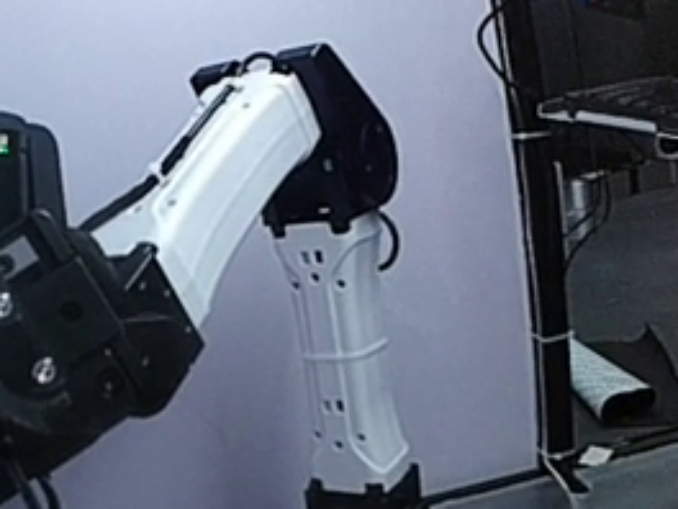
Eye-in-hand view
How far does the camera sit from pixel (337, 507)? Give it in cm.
around 61 centimetres
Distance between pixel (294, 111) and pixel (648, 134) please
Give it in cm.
around 41 centimetres
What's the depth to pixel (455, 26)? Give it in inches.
around 33 inches
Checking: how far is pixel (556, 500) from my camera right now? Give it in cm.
around 86 centimetres
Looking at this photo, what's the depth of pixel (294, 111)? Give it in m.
around 0.51 metres
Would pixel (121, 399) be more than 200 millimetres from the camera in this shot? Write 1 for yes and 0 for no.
1
